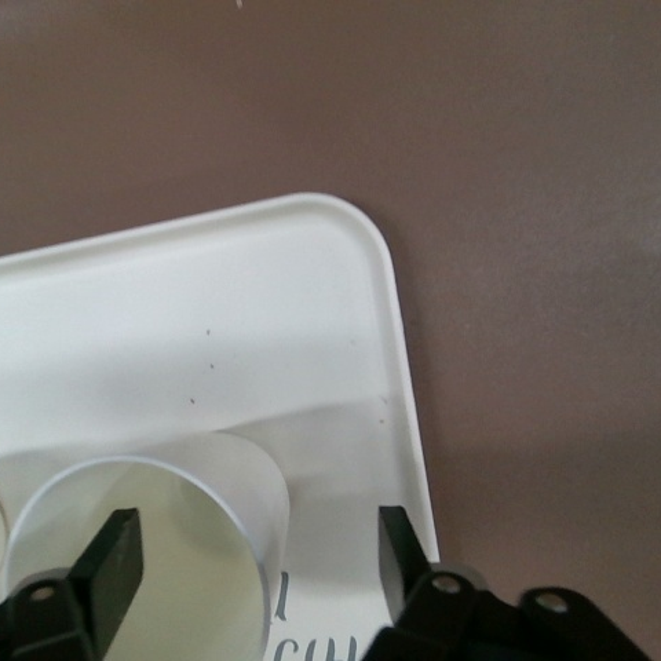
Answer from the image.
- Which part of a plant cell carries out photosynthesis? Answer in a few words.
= The chloroplast
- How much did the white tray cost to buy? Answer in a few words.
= Can't tell from the photo
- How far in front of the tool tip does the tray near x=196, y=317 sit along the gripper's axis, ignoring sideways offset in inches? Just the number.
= 2.7
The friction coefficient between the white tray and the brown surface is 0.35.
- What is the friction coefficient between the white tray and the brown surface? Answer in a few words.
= 0.35
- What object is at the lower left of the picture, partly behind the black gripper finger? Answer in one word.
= Cup
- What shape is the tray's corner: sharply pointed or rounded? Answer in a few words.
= It is rounded
